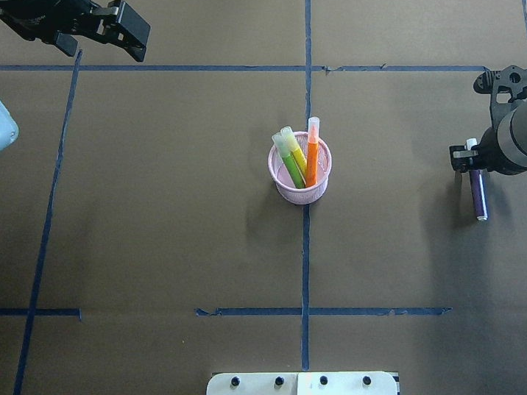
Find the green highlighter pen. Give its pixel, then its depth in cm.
(279, 141), 73.6 cm
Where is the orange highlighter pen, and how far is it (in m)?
(312, 138), 0.741 m
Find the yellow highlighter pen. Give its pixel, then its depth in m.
(293, 143), 0.750 m
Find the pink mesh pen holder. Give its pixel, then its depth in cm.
(301, 137), 75.8 cm
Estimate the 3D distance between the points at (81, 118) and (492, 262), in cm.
70.1
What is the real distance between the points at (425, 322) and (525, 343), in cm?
14.4
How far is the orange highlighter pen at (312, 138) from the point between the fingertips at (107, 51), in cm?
29.4
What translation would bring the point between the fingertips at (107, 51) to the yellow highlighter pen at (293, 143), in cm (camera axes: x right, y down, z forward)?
22.5, 11.6, 11.1
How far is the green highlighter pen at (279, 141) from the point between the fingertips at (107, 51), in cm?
25.5
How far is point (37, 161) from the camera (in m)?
0.831
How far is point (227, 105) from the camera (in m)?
0.872
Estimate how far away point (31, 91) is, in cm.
87.8
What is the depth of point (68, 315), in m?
0.750
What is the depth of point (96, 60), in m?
0.897
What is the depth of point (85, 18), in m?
0.535
